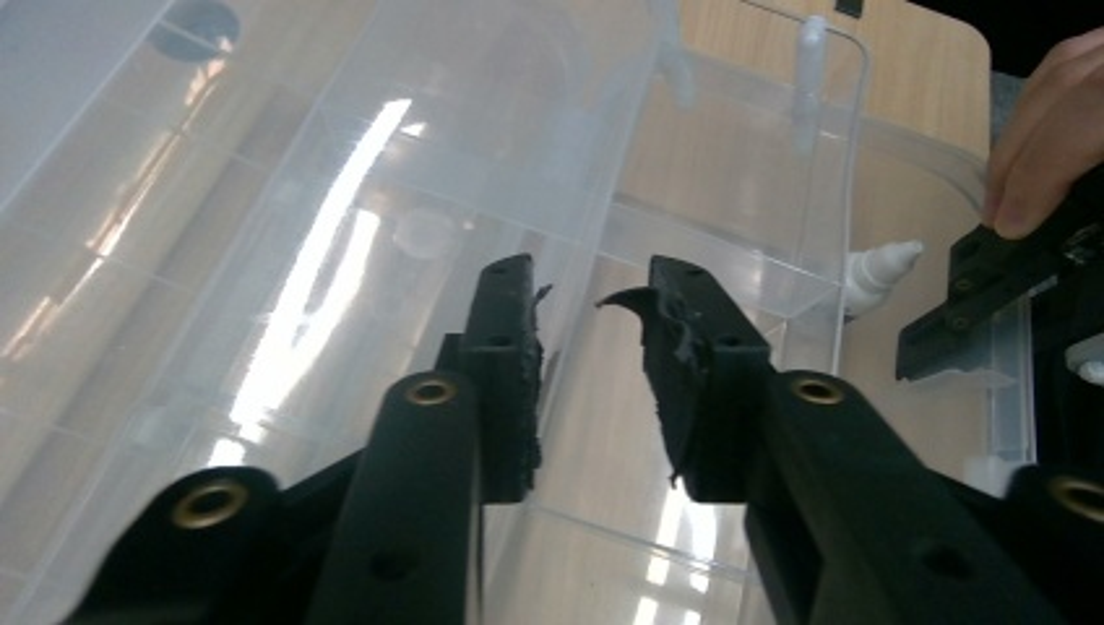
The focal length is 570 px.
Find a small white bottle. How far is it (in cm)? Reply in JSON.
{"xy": [878, 266], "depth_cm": 26.1}
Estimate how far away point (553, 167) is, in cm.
33.6
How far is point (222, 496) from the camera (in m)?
0.061
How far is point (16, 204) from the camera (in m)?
0.286
